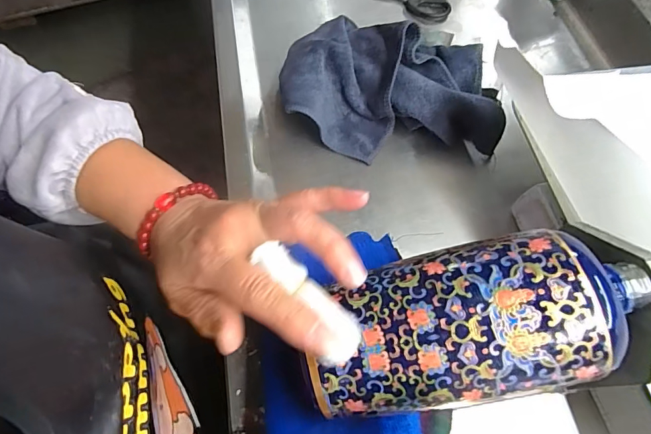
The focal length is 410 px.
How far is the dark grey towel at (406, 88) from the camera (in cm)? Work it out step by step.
Endpoints: (278, 90), (495, 90)
Physical size: about 21.8 cm
Apparent size = 495 - 278 = 217 px
Distance = focal length * physical size / apparent size = 410 * 21.8 / 217 = 41.2 cm
